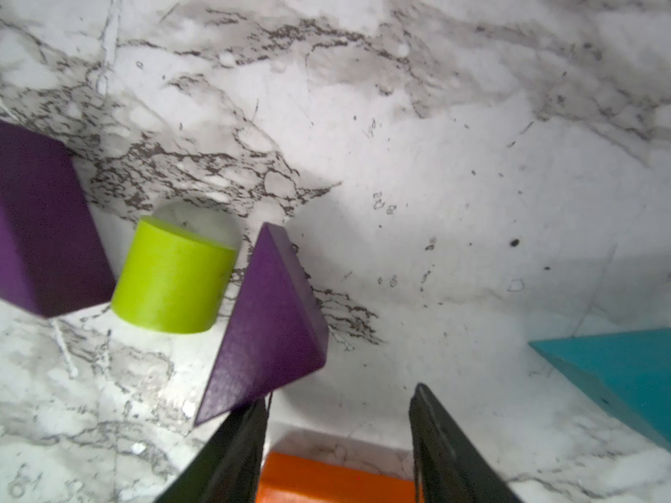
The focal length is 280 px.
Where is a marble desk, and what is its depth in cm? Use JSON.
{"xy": [471, 175], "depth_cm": 10.7}
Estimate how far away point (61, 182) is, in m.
0.097
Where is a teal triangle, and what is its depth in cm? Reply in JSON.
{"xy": [666, 392], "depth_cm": 8.0}
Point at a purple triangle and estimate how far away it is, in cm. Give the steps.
Position in the image: (270, 322)
Endpoints: (228, 322), (326, 356)
Apparent size = √((326 - 228)² + (356 - 322)²) = 104 px
Physical size ≈ 2.9 cm
Distance = focal length × physical size / apparent size = 280 × 2.9 / 104 = 7.8 cm
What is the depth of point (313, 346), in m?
0.079
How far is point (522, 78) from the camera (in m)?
0.107
